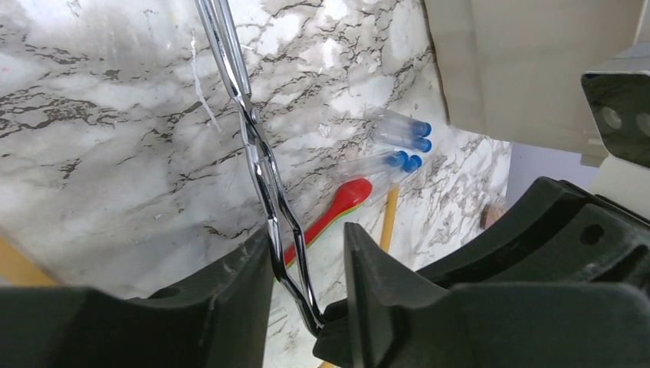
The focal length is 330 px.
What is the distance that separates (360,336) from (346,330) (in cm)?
4.3

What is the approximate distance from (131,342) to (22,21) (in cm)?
11.1

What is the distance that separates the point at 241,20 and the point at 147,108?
5.9 cm

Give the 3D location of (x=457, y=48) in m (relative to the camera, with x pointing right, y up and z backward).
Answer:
(0.105, 0.113, -0.268)

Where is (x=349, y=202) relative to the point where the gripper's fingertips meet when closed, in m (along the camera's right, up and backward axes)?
(0.022, 0.009, -0.075)

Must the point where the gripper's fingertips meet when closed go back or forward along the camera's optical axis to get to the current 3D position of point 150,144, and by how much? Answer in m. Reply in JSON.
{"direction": "back", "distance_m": 0.018}

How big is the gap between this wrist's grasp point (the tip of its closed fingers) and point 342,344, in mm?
50

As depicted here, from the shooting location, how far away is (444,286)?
138 mm

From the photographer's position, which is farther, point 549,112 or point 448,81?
point 448,81

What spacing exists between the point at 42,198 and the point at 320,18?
0.508 ft

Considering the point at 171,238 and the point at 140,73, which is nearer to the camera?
the point at 140,73

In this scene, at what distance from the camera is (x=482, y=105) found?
29.8 centimetres

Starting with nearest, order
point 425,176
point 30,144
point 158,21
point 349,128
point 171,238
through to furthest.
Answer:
point 30,144
point 158,21
point 171,238
point 349,128
point 425,176

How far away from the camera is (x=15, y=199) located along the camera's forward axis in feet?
0.341

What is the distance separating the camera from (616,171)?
0.139 meters

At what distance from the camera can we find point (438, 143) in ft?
1.116

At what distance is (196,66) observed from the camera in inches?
5.47

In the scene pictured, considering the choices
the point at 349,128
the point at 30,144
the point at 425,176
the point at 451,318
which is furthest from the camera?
the point at 425,176

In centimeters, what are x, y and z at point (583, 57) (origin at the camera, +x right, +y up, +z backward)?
(16.4, 8.4, -21.0)

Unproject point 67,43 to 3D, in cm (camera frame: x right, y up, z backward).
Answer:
(-8.4, 4.7, -10.6)

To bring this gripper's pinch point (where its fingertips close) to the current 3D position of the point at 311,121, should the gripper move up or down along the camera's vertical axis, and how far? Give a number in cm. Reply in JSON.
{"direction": "up", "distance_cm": 5.8}

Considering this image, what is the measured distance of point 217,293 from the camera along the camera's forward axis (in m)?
0.071

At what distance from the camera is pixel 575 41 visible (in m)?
0.206

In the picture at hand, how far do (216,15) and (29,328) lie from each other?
0.141 metres

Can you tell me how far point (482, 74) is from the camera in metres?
0.271

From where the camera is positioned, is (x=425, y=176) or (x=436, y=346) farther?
(x=425, y=176)

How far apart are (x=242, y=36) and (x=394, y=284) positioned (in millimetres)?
131
